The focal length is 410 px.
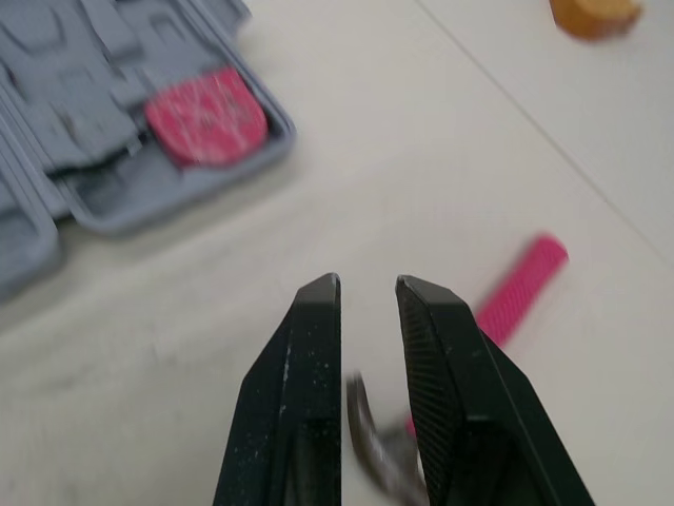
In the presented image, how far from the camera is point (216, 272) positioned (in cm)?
21.0

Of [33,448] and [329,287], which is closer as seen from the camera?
[329,287]

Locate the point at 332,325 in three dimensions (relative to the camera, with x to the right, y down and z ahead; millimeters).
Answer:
(0, 12, 72)

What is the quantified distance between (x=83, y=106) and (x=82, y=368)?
0.433 feet

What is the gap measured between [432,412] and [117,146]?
0.203m

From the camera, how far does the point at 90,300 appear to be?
0.625ft

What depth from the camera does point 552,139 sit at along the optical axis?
31.0 centimetres

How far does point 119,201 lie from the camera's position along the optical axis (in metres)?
0.200

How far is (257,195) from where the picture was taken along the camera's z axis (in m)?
0.230

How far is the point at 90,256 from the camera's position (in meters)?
0.198

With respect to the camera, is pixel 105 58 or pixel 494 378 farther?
pixel 105 58

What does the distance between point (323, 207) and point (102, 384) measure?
0.139 m

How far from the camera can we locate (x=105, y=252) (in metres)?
0.201

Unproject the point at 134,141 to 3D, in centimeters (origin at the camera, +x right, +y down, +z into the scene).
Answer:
(-10.4, -5.9, 21.2)

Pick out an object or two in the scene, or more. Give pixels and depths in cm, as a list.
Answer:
- handle [517, 295]: 22.5 cm

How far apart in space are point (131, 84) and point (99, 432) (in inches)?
6.87

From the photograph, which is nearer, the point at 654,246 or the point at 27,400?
the point at 27,400

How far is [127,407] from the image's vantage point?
17.9 cm
